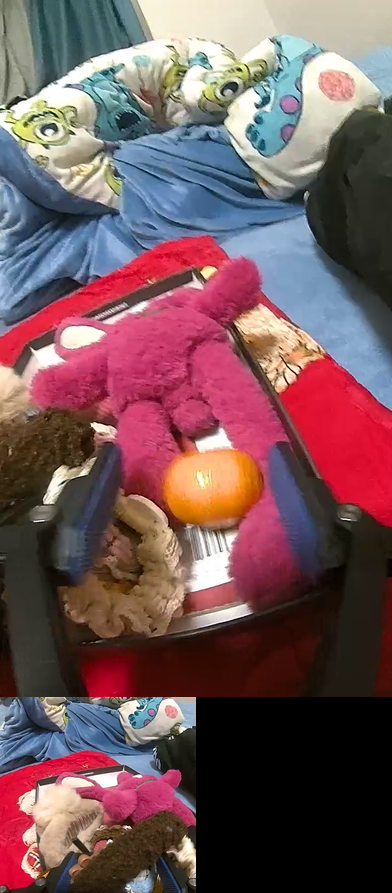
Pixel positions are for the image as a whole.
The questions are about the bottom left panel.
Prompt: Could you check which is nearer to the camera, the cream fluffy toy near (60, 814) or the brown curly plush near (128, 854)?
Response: The brown curly plush is the nearer one.

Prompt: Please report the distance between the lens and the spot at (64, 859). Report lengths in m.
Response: About 0.097 m from the camera.

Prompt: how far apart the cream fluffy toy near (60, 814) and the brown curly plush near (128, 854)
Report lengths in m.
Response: Close to 0.077 m.

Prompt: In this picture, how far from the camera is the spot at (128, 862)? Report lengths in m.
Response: 0.081 m or so.

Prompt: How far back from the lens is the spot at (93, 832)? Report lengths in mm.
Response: 163 mm.

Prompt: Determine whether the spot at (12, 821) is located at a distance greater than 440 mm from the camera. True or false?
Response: false

